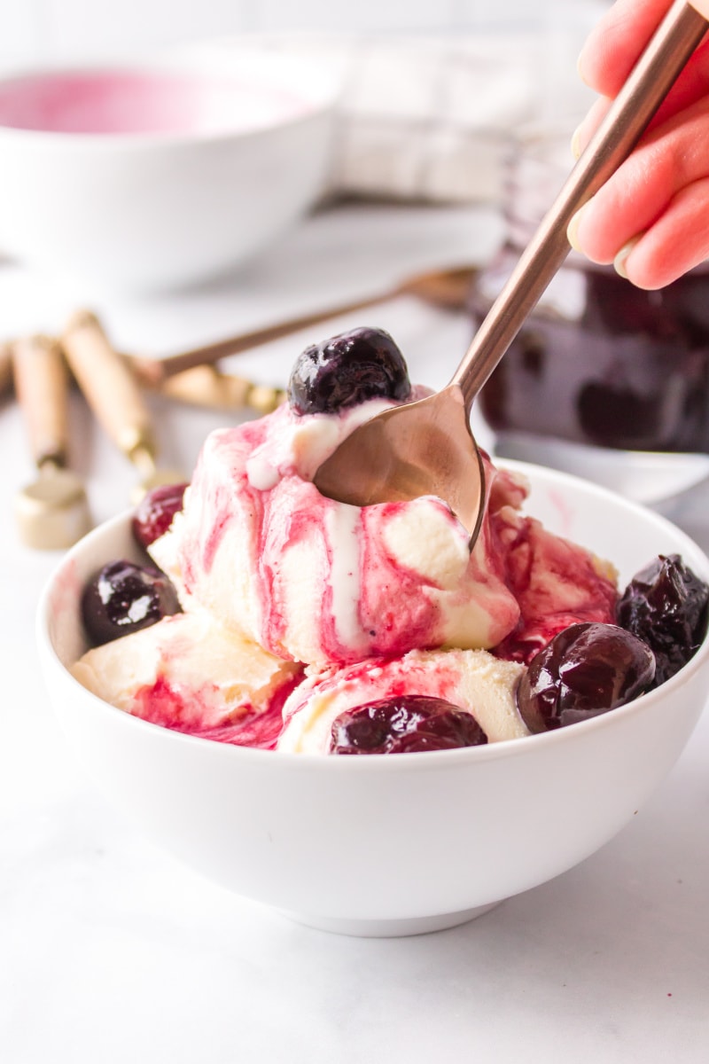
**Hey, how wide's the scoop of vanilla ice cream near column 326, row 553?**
About 6.1 cm.

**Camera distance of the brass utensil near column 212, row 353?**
Depth: 49.5 cm.

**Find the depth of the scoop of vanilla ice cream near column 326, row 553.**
Depth: 30.4 cm.

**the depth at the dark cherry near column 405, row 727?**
Somewhere near 27.9 cm.

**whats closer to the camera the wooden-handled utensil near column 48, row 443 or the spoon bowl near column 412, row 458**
The spoon bowl is closer to the camera.

